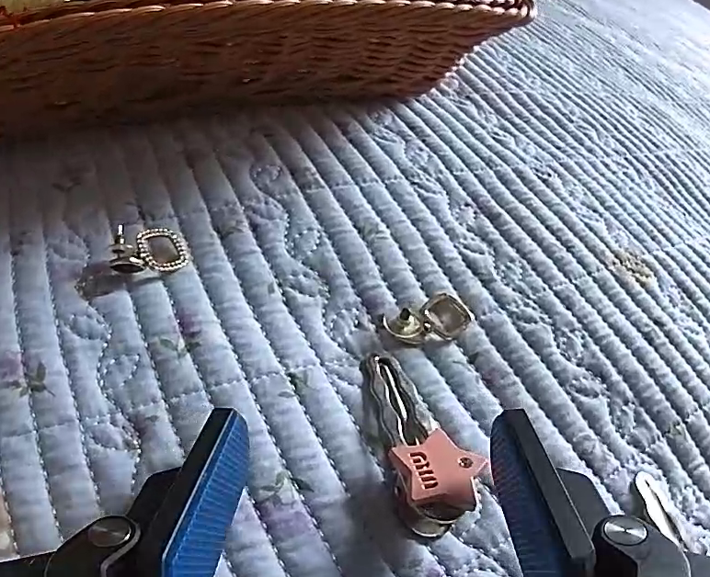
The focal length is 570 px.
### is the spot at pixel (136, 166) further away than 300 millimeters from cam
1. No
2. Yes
1

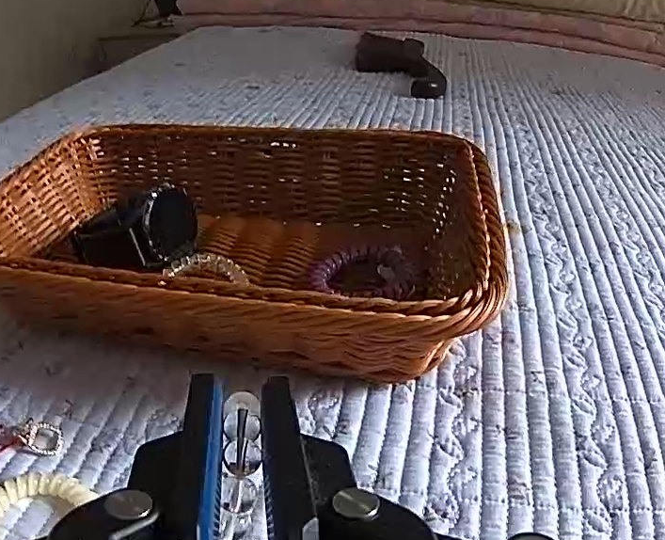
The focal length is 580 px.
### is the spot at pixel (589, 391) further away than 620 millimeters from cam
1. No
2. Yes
1

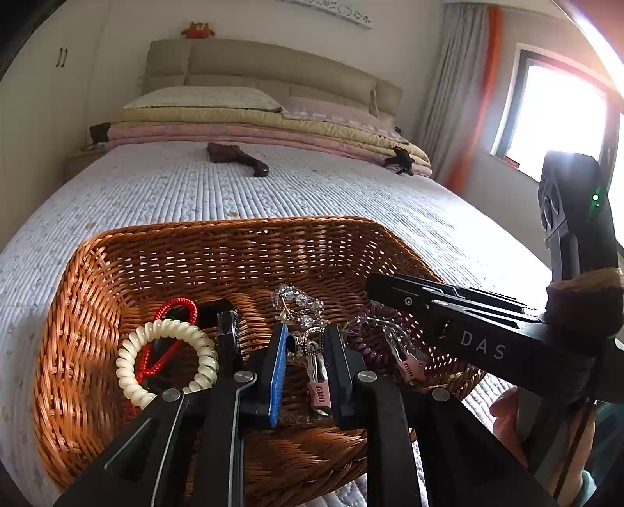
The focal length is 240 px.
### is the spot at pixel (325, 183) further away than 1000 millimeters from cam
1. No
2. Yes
1

